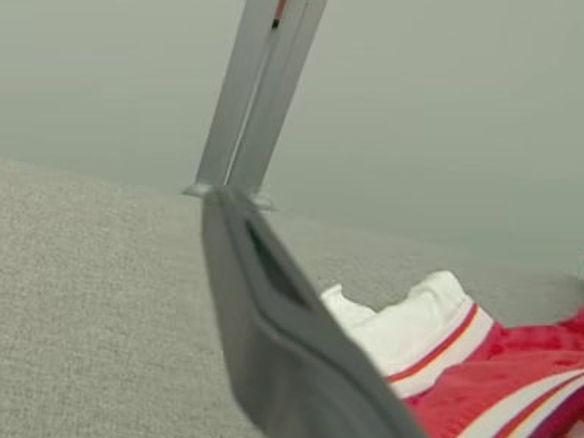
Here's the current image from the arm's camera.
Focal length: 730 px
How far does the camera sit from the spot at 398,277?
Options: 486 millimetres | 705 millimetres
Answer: 486 millimetres
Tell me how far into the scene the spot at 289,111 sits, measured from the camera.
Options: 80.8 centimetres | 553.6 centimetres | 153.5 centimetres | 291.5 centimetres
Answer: 80.8 centimetres
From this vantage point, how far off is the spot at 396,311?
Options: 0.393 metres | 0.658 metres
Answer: 0.393 metres
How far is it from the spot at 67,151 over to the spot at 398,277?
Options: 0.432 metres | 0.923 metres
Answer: 0.432 metres
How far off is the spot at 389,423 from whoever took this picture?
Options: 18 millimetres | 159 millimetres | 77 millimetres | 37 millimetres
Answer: 77 millimetres
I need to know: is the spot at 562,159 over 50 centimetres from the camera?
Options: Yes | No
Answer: Yes
